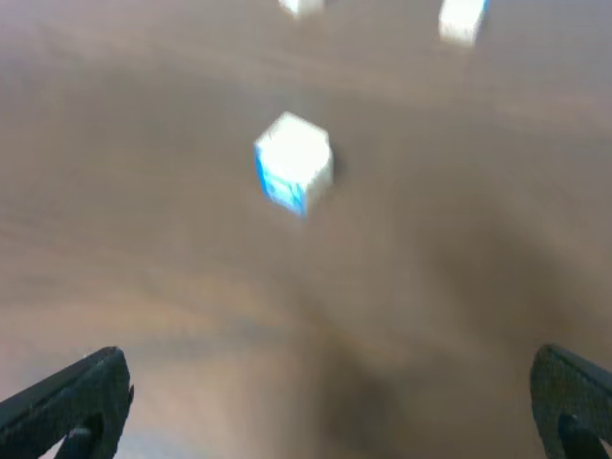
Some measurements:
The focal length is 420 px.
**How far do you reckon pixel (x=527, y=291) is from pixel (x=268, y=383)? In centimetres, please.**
Approximately 14.1 centimeters.

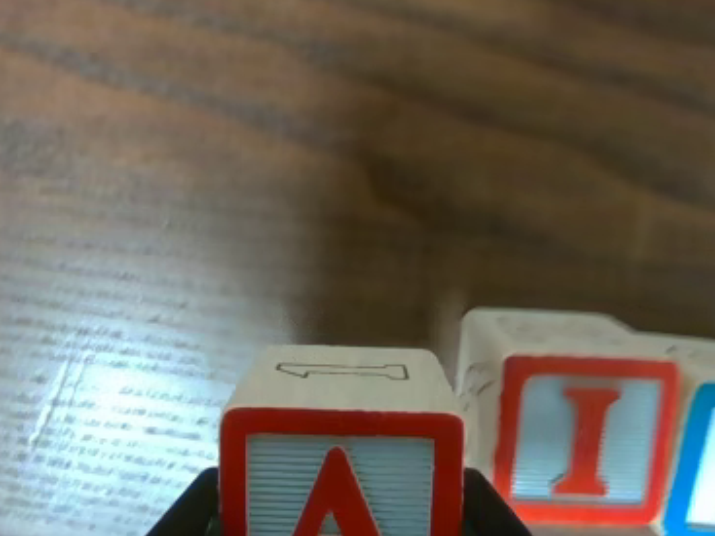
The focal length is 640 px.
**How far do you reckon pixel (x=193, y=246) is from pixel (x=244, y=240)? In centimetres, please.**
Approximately 1.0 centimeters.

